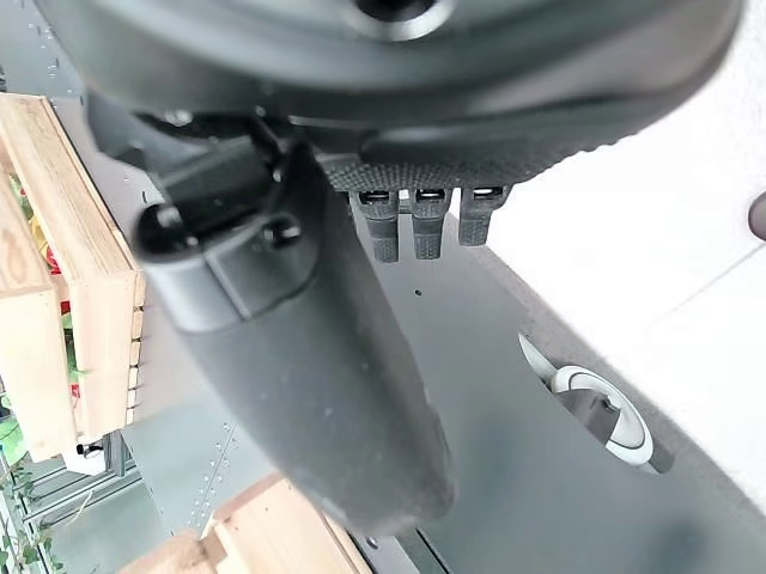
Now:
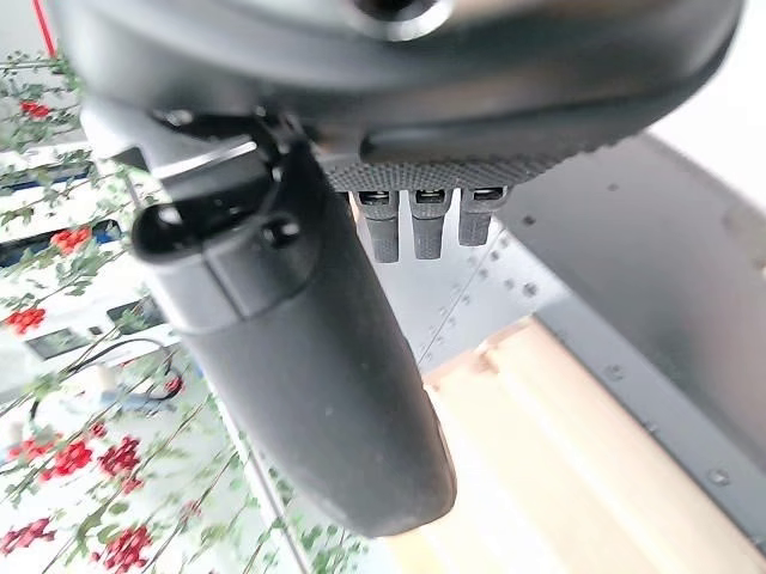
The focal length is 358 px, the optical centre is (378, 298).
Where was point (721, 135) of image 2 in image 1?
[509, 265]
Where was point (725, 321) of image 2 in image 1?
[495, 473]
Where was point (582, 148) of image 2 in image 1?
on the gripper
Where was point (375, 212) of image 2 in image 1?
moved
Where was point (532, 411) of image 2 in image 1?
out of view
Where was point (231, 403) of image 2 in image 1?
on the gripper
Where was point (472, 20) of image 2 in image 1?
on the gripper
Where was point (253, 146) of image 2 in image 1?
moved
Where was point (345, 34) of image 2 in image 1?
on the gripper
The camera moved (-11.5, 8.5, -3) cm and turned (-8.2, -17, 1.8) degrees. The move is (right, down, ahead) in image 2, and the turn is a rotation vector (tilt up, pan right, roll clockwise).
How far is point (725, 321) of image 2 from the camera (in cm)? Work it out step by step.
In image 1: (495, 473)
Lens distortion: small
Without the rotation = (495, 473) rotated by (8.2, 17, -1.8) degrees = (623, 429)
Disparity in y = 429 - 321 = 108 px
Pixels from centre = 429 - 298 = 131 px
Depth = (focal length * move down - pixels from centre * move ahead) / disparity = (358 * 8.5 - 131 * (-3)) / 108 = (3043 - (-393)) / 108 = 3436 / 108 = 31.8 cm
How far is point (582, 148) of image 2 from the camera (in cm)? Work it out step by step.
In image 1: it moves with the camera, so can't triangulate
Estimated depth ~ 5.6 cm
